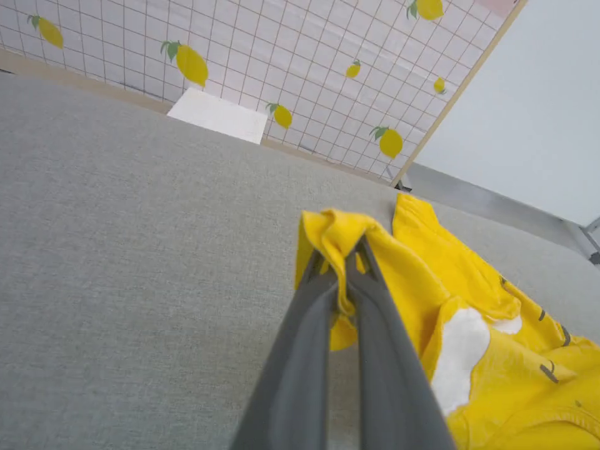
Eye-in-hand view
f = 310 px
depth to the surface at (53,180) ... 27 cm
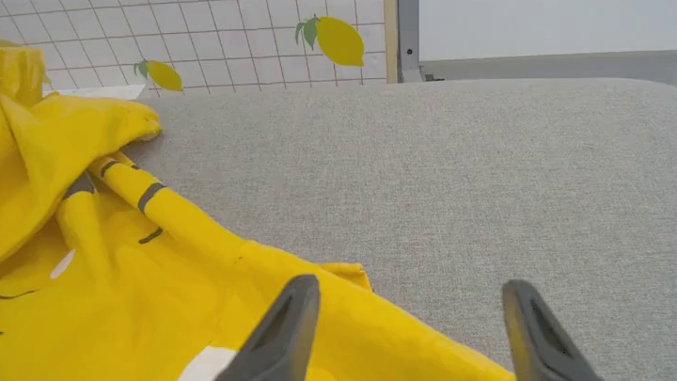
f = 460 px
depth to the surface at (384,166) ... 31 cm
